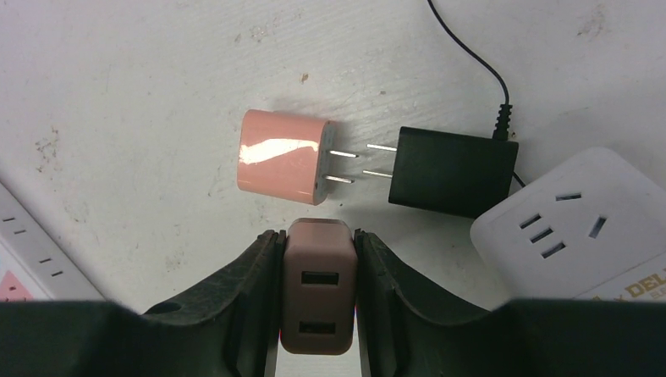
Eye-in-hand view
Input: In the actual world, the surface at (310, 47) is how far from the surface at (553, 36)? No need to be exact. Say it as you would aloud.
Output: one hundred thirteen millimetres
Input: Estimate the camera's range to the surface at (94, 202). No need to be exact. Say it as you would aloud.
Output: two hundred fifty-two millimetres
Input: From where this photo was taken, how far away is the surface at (64, 324)? No need to be exact. Say it as you would aloud.
Output: thirty-two millimetres
Input: Could you check if the surface at (310, 47) is closer to the camera than 300 millimetres? True or false?
Output: true
